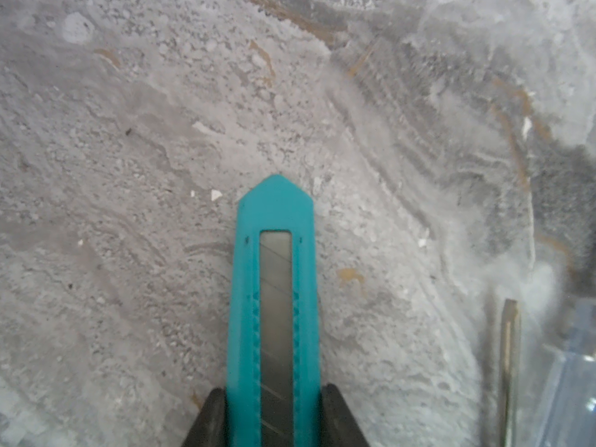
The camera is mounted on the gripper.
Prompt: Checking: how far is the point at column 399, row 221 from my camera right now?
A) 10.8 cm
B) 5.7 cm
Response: A

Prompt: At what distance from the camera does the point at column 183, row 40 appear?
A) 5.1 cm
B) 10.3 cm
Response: B

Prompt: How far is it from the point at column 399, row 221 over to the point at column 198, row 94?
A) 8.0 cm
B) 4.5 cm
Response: A

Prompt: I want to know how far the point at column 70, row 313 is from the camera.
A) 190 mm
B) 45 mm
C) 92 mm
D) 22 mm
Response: C

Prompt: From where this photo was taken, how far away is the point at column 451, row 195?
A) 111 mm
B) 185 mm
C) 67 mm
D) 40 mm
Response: A

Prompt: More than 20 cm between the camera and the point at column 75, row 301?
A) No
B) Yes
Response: A

